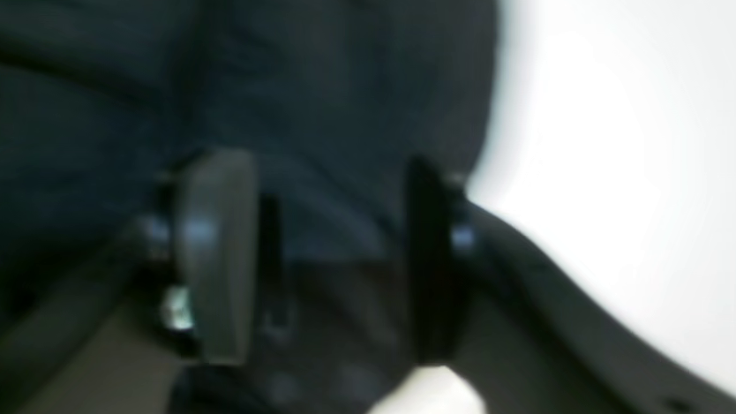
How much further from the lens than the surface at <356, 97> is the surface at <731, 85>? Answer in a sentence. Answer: The front-to-back separation from the surface at <356, 97> back to the surface at <731, 85> is 0.040 m.
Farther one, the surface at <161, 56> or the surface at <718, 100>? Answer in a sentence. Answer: From the camera's viewpoint, the farther of the surface at <161, 56> and the surface at <718, 100> is the surface at <718, 100>.
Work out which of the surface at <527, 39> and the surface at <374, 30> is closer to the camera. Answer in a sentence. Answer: Between the surface at <374, 30> and the surface at <527, 39>, the nearer to the camera turns out to be the surface at <374, 30>.
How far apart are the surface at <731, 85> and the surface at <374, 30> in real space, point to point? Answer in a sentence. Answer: The surface at <731, 85> and the surface at <374, 30> are 0.152 m apart.
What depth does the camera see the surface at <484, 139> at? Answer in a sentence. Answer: The surface at <484, 139> has a depth from the camera of 0.199 m.
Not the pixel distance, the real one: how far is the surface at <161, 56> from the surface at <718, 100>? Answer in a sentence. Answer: The direct distance between the surface at <161, 56> and the surface at <718, 100> works out to 0.221 m.
